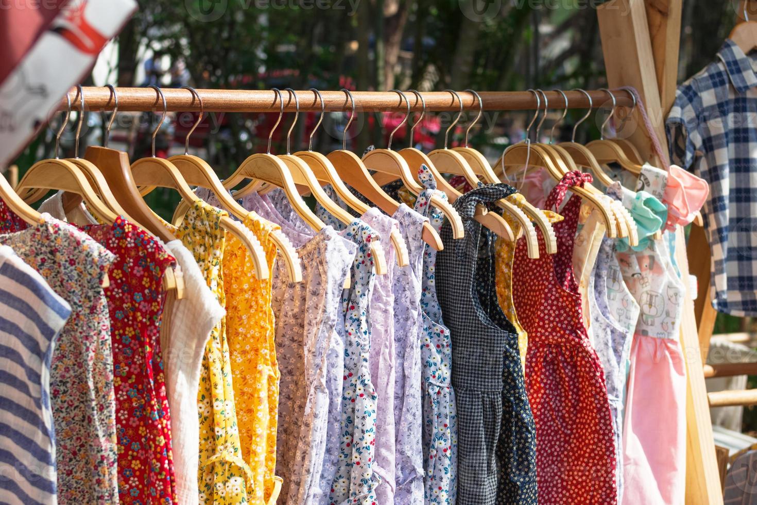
Test: the wooden hanging rod width greater than 0.07 m?
no
I need the length of the wooden hanger near (127, 193). (in meters) Reply in plain English.
I'd guess 0.34 m.
Say the depth of the wooden hanging rod. (in meters) Reply in plain English.
1.90 m from the camera.
Can you measure the wooden hanger near (127, 193) to the wooden hanging rod near (331, 101)? (in meters) Reply in plain English.
Looks like 0.41 m.
